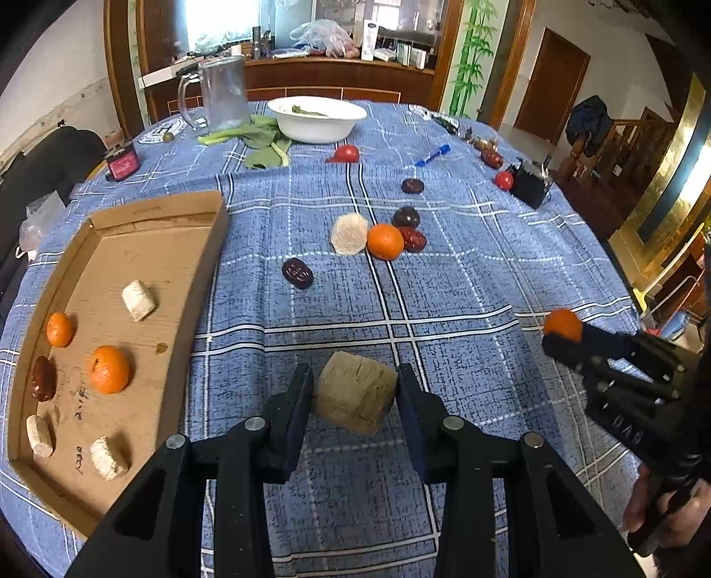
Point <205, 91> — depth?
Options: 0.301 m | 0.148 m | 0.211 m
0.301 m

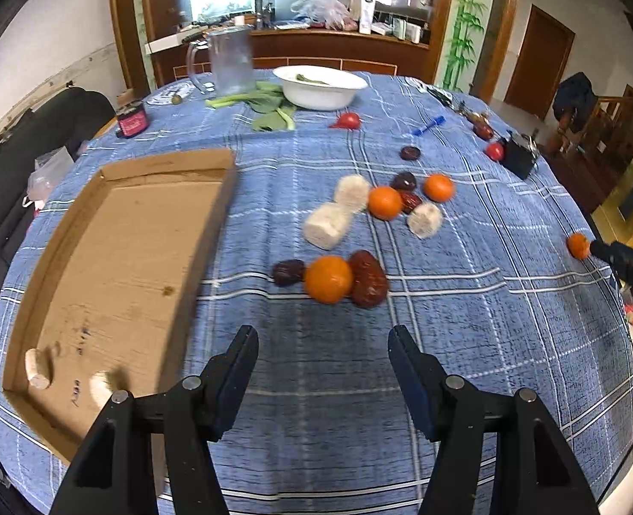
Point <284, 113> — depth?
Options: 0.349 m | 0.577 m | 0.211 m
0.349 m

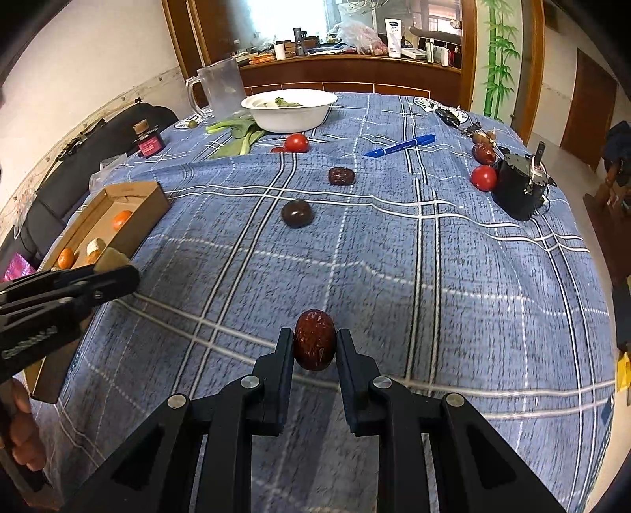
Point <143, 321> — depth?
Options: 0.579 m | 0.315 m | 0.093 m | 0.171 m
0.171 m

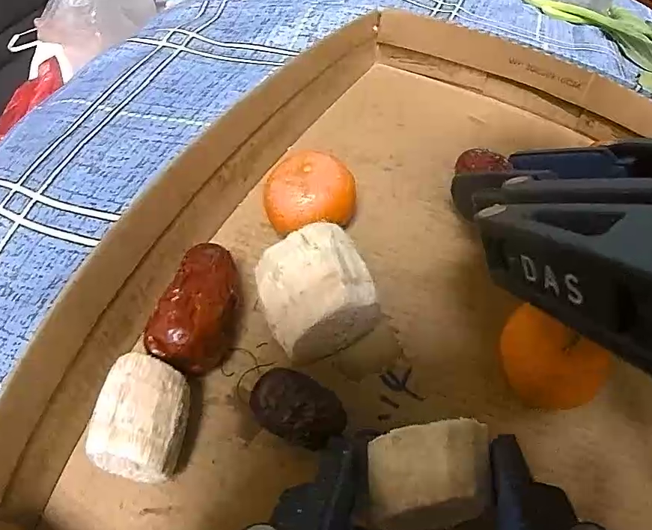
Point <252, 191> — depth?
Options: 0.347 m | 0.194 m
0.194 m

